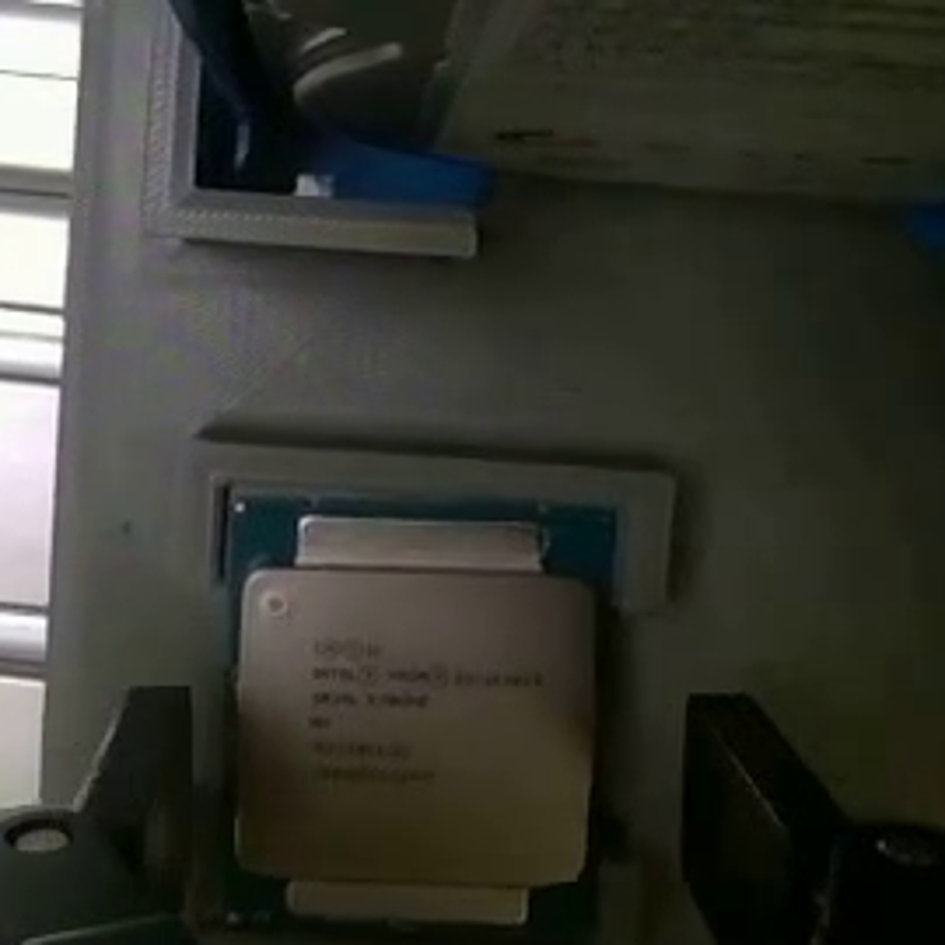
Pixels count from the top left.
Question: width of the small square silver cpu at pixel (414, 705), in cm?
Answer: Roughly 4 cm

